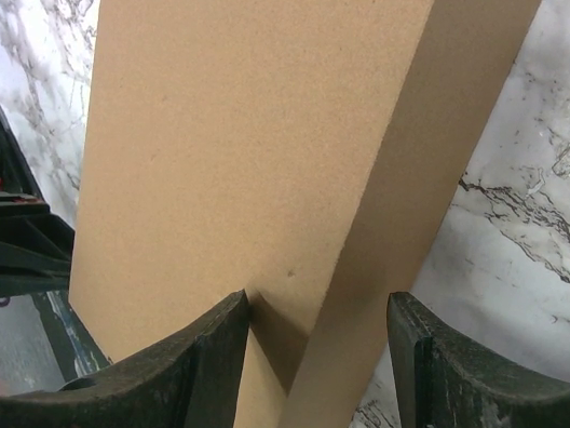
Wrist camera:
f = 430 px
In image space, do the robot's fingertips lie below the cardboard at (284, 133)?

Yes.

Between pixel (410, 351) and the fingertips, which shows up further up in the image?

The fingertips.

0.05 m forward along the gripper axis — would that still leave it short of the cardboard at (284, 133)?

No.

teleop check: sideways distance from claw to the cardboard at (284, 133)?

Left: 0.009 m.

